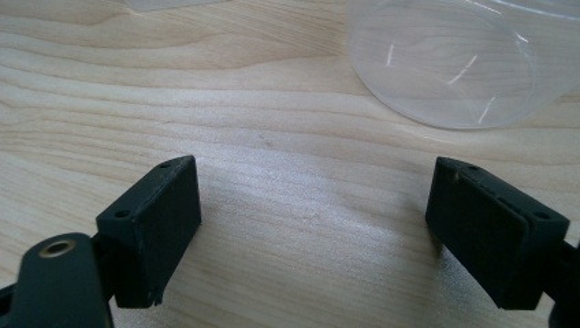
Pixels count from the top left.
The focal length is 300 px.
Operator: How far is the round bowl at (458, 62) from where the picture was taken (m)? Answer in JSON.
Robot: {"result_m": 0.136}
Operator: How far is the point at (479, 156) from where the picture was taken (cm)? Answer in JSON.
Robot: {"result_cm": 11.4}
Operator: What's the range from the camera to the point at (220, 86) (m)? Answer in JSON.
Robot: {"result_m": 0.129}
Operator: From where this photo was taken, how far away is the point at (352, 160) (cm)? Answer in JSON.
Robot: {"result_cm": 11.3}
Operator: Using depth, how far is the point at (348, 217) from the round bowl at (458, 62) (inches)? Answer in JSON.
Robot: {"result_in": 3.7}
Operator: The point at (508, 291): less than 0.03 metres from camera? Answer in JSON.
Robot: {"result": false}
